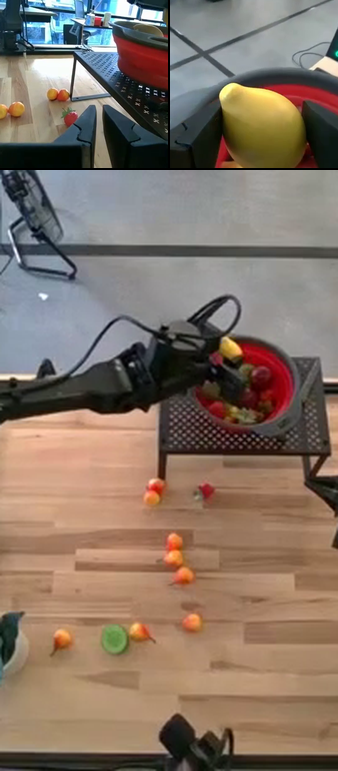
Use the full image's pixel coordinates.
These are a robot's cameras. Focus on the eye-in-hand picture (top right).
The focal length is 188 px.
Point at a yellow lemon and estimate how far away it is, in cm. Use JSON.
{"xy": [263, 126], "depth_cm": 8.4}
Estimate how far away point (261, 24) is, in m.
2.565
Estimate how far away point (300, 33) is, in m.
2.475
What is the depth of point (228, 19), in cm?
259.9
